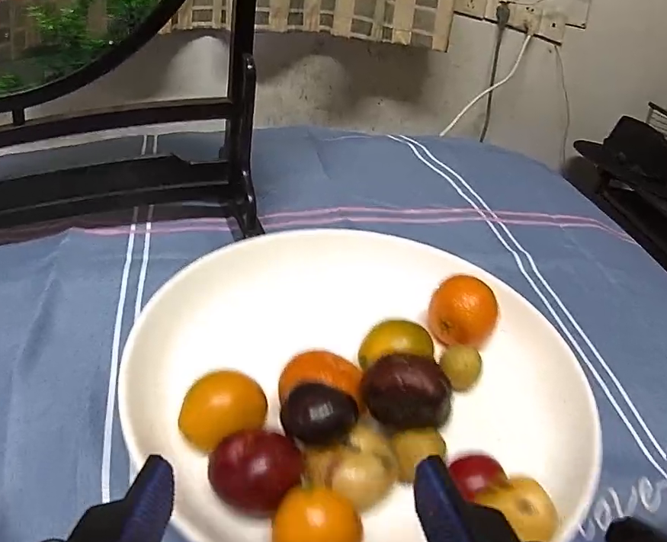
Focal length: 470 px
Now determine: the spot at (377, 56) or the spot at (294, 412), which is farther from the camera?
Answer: The spot at (377, 56)
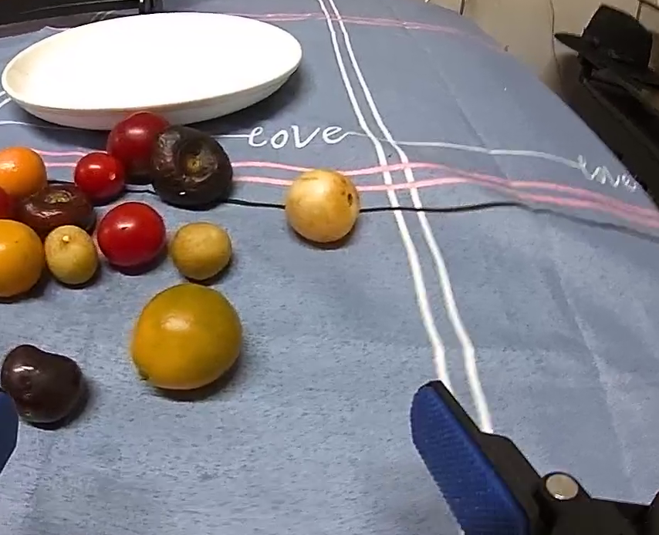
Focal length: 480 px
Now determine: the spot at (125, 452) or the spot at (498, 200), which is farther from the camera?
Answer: The spot at (498, 200)
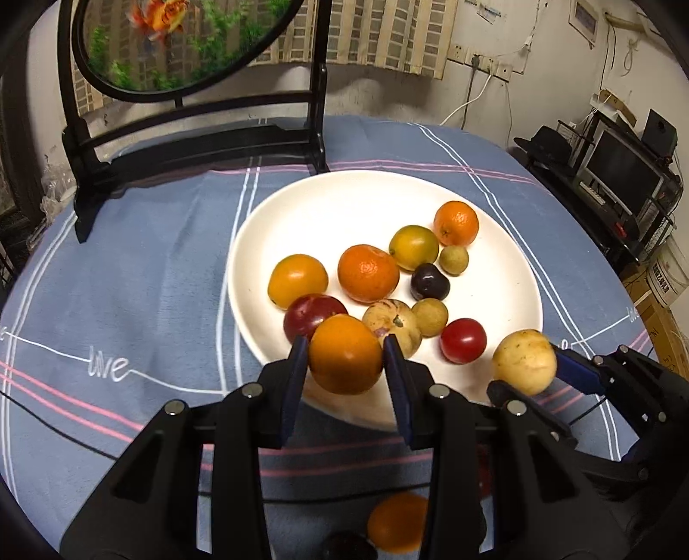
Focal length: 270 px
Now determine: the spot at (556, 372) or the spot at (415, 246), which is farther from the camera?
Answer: The spot at (415, 246)
